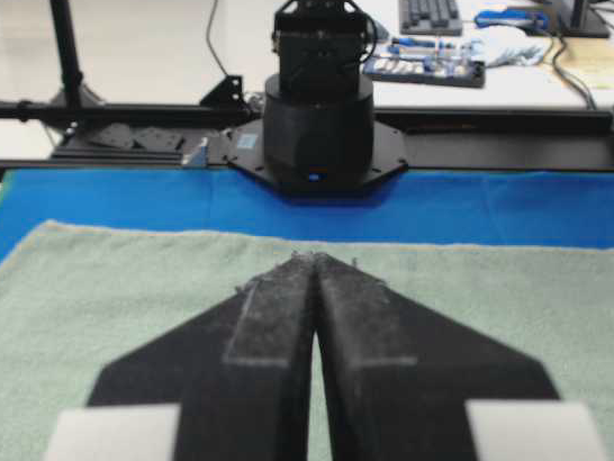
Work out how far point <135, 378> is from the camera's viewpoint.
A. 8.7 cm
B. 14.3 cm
A. 8.7 cm
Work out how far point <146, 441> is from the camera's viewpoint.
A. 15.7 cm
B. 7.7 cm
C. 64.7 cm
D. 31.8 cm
B. 7.7 cm
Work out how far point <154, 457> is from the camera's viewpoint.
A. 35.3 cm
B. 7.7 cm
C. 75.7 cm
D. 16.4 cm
B. 7.7 cm
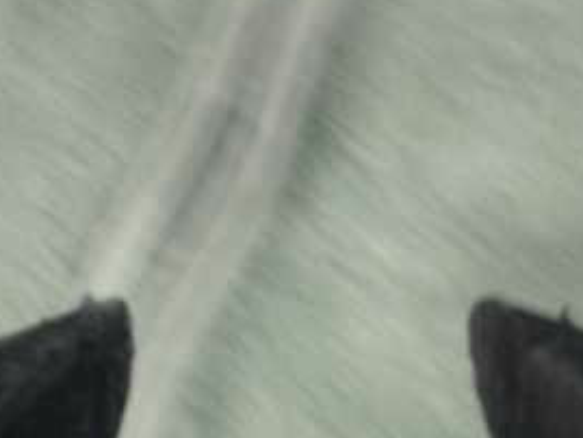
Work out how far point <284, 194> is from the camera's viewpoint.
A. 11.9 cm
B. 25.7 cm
B. 25.7 cm
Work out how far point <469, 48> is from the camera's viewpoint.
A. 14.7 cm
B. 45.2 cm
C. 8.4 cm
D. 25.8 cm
D. 25.8 cm
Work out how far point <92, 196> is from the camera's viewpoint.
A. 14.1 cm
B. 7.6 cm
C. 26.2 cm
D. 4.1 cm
C. 26.2 cm
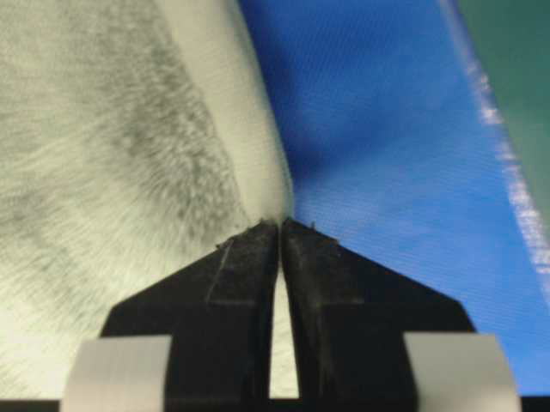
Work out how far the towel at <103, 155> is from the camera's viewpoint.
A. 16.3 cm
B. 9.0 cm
A. 16.3 cm
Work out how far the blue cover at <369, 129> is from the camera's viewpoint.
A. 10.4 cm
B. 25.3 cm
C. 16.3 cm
C. 16.3 cm
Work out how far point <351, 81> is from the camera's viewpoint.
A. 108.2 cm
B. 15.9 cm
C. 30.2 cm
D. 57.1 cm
B. 15.9 cm
